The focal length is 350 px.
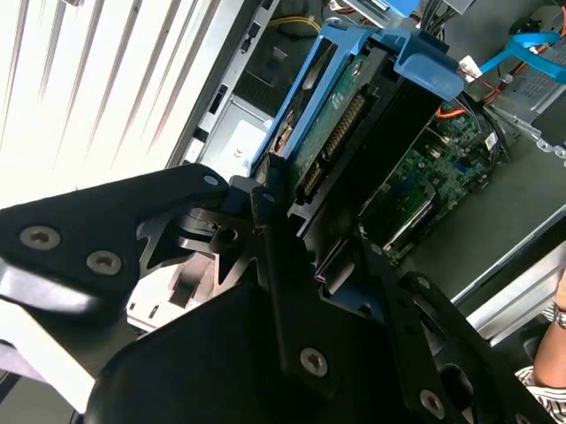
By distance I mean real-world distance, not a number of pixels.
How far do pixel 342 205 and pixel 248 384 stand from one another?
3.09 inches

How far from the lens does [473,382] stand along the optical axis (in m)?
0.088

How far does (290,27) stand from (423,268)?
361mm

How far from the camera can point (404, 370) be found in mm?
72

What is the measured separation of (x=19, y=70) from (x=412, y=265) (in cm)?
60.8

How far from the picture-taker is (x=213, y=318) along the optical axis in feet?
0.233

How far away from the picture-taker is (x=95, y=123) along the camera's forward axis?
1.609ft

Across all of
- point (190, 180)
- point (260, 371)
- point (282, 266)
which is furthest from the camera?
point (190, 180)

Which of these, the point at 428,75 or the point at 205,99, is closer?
the point at 428,75

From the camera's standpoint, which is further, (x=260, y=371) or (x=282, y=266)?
(x=282, y=266)

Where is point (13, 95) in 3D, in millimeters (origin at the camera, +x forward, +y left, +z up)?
(478, 369, 158)

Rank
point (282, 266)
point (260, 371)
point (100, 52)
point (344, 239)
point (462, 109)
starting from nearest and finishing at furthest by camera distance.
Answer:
point (260, 371) < point (282, 266) < point (344, 239) < point (462, 109) < point (100, 52)

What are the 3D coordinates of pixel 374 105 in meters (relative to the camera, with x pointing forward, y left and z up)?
(0.113, -0.030, 0.034)

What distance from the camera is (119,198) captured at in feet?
0.283

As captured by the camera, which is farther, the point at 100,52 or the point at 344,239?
the point at 100,52

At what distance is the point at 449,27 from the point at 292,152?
0.364m

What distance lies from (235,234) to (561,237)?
14.06 inches

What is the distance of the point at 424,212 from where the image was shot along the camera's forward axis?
424mm

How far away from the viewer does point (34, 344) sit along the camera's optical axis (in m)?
0.064

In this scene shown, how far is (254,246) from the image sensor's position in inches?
3.82

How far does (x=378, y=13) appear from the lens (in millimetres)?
258

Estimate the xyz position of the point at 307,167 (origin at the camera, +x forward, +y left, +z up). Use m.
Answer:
(0.134, -0.010, 0.016)
